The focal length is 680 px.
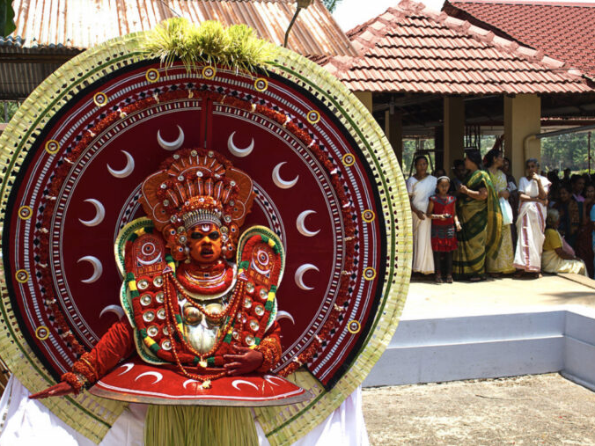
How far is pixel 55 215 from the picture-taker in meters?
3.12

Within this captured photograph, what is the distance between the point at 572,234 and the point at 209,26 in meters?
7.94

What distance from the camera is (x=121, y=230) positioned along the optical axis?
311 centimetres

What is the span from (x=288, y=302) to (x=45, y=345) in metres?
1.15

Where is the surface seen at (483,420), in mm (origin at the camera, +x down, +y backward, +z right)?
(1385, -4744, 1307)

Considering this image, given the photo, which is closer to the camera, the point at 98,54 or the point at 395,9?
the point at 98,54

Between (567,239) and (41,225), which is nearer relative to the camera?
(41,225)

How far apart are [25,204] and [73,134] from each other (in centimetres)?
38

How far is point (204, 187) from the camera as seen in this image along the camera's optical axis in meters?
3.08

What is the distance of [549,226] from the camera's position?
900 cm

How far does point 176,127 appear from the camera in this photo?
325cm

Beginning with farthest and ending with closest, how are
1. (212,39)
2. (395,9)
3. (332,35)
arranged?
(395,9) → (332,35) → (212,39)

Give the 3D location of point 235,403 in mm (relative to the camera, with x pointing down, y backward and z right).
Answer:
(711, -2671, -244)

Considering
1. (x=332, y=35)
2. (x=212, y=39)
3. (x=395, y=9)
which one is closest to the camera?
(x=212, y=39)

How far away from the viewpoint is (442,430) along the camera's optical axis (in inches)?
181

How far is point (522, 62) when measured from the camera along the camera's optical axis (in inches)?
383

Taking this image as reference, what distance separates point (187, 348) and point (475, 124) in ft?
44.1

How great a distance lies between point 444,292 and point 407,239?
4.60 meters

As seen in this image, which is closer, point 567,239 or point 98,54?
point 98,54

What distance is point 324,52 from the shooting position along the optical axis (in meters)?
8.08

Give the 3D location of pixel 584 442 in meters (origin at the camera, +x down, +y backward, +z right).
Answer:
(1.42, -4.36, 1.86)

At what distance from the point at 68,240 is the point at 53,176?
308 millimetres

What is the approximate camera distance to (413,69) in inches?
356
